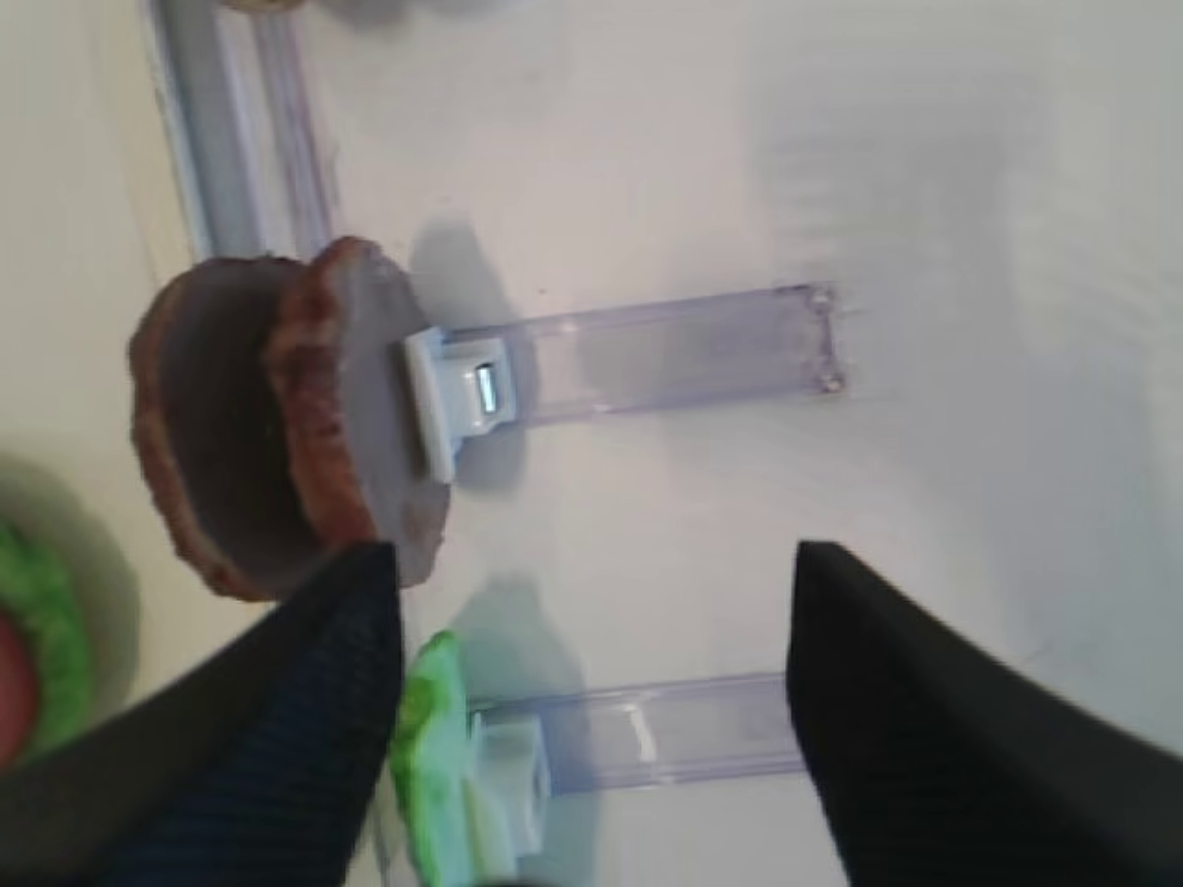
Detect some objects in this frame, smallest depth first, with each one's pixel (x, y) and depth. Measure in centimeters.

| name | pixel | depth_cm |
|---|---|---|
| brown cookie-shaped object | [335, 361] | 19.4 |
| brown cookie-shaped object | [209, 442] | 21.0 |
| green plastic object | [429, 751] | 23.0 |
| white plastic clip | [463, 390] | 24.6 |
| white plastic clip | [507, 784] | 26.8 |
| green plastic object | [36, 586] | 27.9 |
| clear plastic strip | [769, 340] | 27.9 |
| clear plastic strip | [718, 729] | 30.1 |

